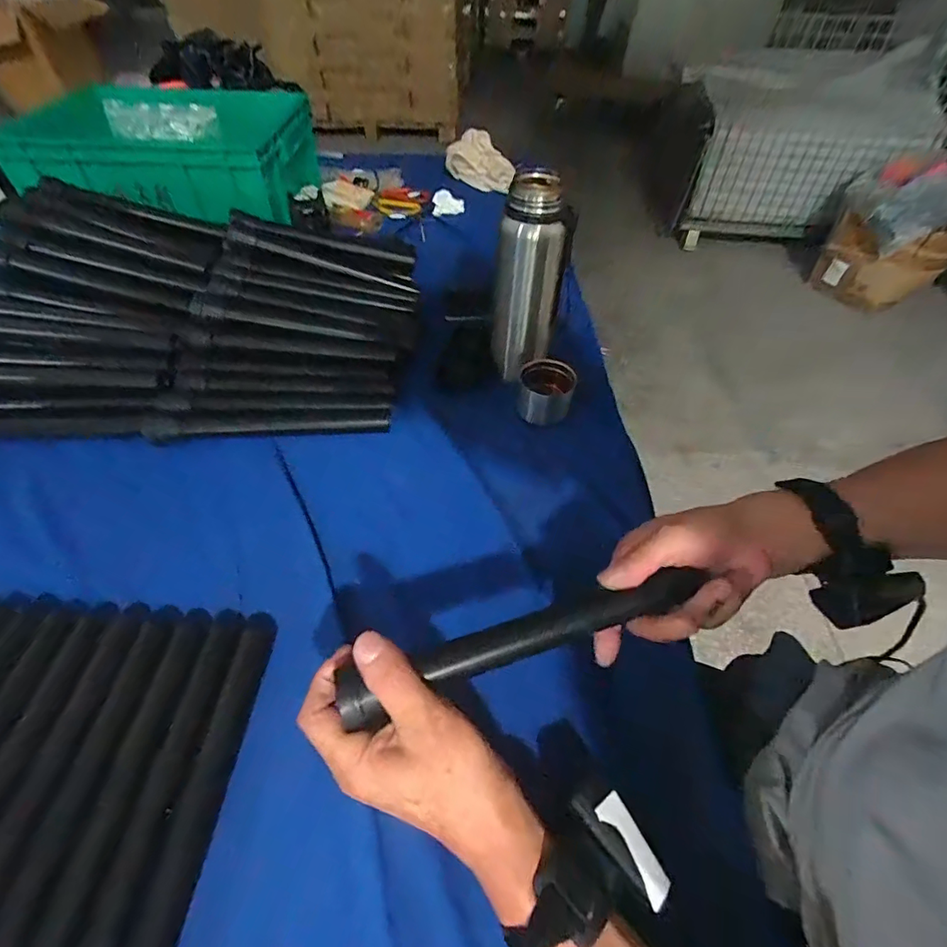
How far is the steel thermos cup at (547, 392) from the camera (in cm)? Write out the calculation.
Opposite edges: (546, 357), (546, 426)
Physical span ~ 7.8 cm
Apparent span = 426 - 357 = 69 px
Focal length ~ 480 px
Depth = focal length * physical span / apparent span = 480 * 7.8 / 69 = 54.3 cm
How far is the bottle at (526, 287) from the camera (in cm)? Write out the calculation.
Opposite edges: (543, 167), (516, 380)
Physical span ~ 23.4 cm
Apparent span = sqrt((543 - 516)**2 + (380 - 167)**2) = 215 px
Depth = focal length * physical span / apparent span = 480 * 23.4 / 215 = 52.2 cm
